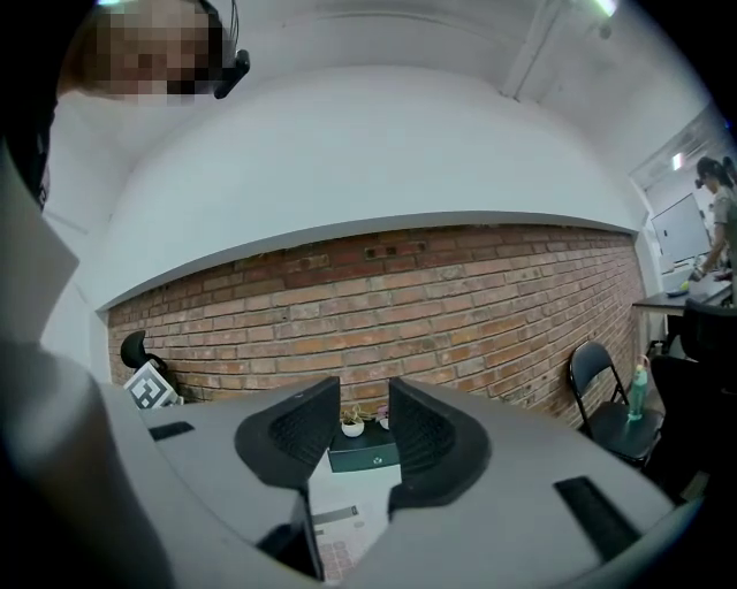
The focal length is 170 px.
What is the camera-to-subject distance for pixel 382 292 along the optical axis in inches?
23.68

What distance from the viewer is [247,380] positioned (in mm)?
541

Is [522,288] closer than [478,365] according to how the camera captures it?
No

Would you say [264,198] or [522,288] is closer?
[264,198]

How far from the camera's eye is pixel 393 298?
23.50 inches

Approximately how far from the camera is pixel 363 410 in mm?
522

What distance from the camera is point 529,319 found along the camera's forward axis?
57.3 centimetres

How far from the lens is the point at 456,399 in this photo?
7.2cm

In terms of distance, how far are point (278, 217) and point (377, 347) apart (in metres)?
0.538

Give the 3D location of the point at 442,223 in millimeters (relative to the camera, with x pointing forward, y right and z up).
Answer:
(579, 270, 249)

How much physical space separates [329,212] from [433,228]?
0.404 metres

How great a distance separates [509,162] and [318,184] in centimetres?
85.6

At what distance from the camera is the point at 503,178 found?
53.6 centimetres

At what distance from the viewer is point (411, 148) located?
556mm

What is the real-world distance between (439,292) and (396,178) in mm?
424

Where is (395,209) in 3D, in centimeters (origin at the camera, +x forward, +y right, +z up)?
(50.0, 8.3, 25.3)

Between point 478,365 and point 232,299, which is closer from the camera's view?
point 478,365

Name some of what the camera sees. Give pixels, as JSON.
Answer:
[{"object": "calculator", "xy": [340, 528]}]
